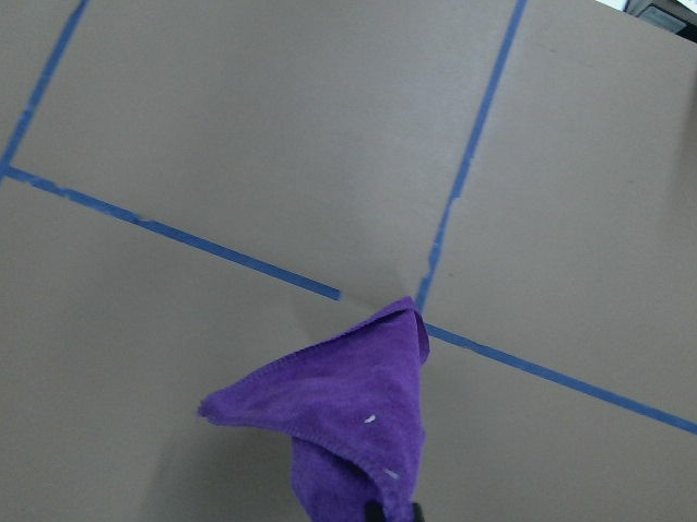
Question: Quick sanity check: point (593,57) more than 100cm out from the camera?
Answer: Nope.

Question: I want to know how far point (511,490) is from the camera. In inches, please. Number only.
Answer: 18.1

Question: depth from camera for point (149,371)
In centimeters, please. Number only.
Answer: 44.4

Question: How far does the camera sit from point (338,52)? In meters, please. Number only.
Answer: 0.508

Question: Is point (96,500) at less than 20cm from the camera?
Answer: Nope.

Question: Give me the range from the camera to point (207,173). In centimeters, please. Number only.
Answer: 47.6

